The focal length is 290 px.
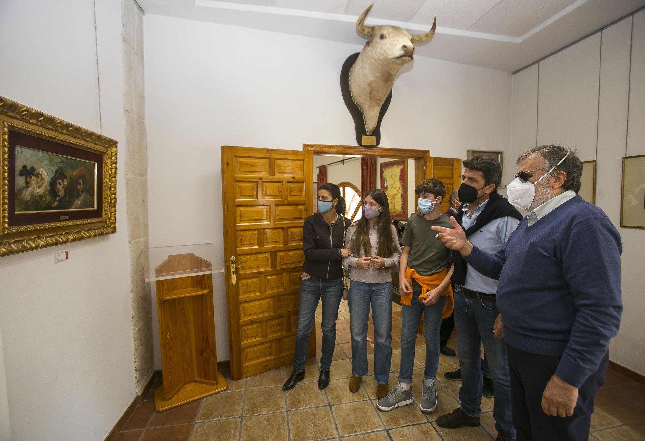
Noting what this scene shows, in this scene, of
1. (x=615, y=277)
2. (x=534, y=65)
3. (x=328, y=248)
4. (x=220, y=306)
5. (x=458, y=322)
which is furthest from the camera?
(x=534, y=65)

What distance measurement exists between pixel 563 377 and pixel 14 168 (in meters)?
2.37

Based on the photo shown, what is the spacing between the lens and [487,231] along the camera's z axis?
1.80 meters

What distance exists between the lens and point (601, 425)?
211cm

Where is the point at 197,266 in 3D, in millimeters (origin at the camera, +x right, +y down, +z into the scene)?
(-1030, 384, 2365)

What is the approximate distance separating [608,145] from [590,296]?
2.82m

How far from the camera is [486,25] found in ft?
9.62

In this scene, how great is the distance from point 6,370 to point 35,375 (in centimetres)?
17

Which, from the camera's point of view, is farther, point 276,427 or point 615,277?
point 276,427

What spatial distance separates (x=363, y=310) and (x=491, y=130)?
311cm

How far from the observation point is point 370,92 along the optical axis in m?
3.04

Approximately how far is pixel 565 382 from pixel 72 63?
2.85 m

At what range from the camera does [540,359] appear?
1.21 m

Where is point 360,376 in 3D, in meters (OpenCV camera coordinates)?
(0.33, 1.36, 2.50)

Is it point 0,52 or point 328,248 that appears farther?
point 328,248

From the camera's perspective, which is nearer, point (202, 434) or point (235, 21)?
point (202, 434)

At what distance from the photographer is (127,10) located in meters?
2.28

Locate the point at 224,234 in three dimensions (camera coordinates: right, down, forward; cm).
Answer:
(-89, 13, 262)

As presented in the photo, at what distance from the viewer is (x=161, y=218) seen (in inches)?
106

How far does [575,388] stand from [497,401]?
94cm

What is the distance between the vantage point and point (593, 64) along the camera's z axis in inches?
116

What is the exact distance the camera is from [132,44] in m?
2.37

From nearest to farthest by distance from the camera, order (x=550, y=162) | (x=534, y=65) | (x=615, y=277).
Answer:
(x=615, y=277)
(x=550, y=162)
(x=534, y=65)
